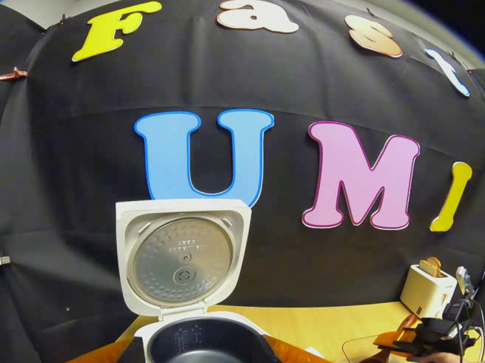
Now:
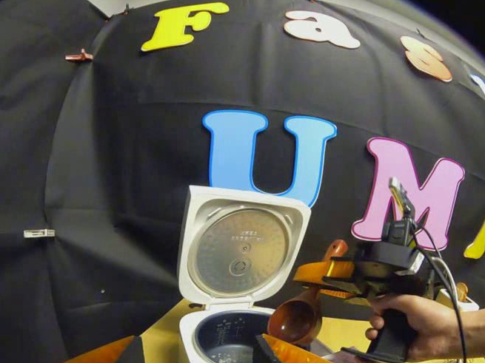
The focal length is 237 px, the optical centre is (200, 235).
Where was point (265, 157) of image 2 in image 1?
[201, 157]
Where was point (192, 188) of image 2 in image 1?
[118, 206]
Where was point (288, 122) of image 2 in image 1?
[222, 117]
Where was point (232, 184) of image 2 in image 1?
[171, 189]
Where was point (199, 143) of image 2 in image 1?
[134, 151]
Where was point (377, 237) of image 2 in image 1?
[330, 224]
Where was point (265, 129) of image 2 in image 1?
[198, 128]
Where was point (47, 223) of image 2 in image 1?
[0, 250]
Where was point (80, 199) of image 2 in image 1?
[29, 221]
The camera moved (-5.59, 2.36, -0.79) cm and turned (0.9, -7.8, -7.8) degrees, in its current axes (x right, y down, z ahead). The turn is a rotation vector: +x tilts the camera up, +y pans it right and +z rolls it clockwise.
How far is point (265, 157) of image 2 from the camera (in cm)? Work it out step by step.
Same point in image 1: (201, 157)
Lens distortion: too large to triangulate
Depth ≈ 52.8 cm
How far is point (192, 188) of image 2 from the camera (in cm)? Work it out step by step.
Same point in image 1: (118, 206)
Lens distortion: too large to triangulate
Depth ≈ 35.8 cm
